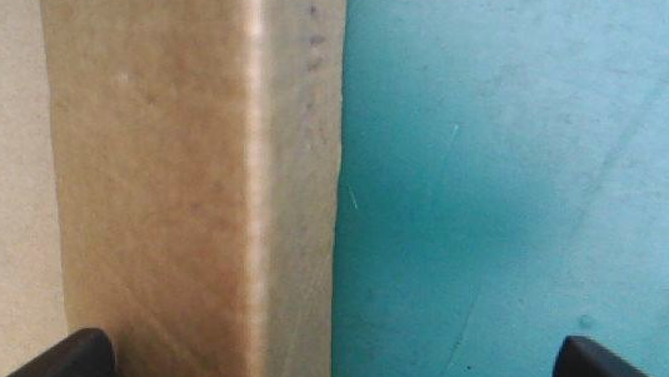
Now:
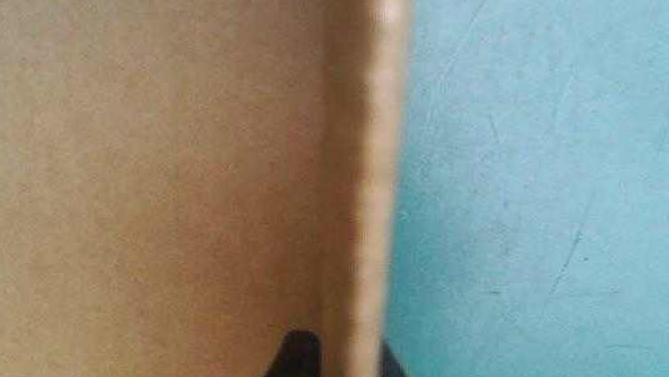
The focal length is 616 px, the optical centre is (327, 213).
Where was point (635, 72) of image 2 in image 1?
[535, 130]
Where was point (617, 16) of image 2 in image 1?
[511, 52]
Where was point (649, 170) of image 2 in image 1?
[550, 262]
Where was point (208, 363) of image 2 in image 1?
out of view
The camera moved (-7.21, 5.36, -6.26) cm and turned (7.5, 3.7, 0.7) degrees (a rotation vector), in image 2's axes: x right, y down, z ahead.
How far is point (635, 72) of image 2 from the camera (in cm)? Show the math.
In image 1: (535, 130)
Lens distortion: small
Without the rotation = (535, 130) rotated by (-7.5, -3.7, -0.7) degrees = (489, 210)
Shift in x = 489 - 635 = -146 px
Pixels from centre = 489 - 327 = 162 px
Depth = (focal length * move right - pixels from centre * move ahead) / shift = (616 * (-7.21) - 162 * (-6.26)) / (-146) = (-4441.36 - (-1014.12)) / (-146) = -3427.24 / (-146) = 23.5 cm
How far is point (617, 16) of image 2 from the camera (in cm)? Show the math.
In image 1: (511, 52)
Lens distortion: small
Without the rotation = (511, 52) rotated by (-7.5, -3.7, -0.7) degrees = (463, 136)
Shift in x = 463 - 617 = -154 px
Pixels from centre = 463 - 327 = 136 px
Depth = (focal length * move right - pixels from centre * move ahead) / shift = (616 * (-7.21) - 136 * (-6.26)) / (-154) = (-4441.36 - (-851.36)) / (-154) = -3590 / (-154) = 23.3 cm
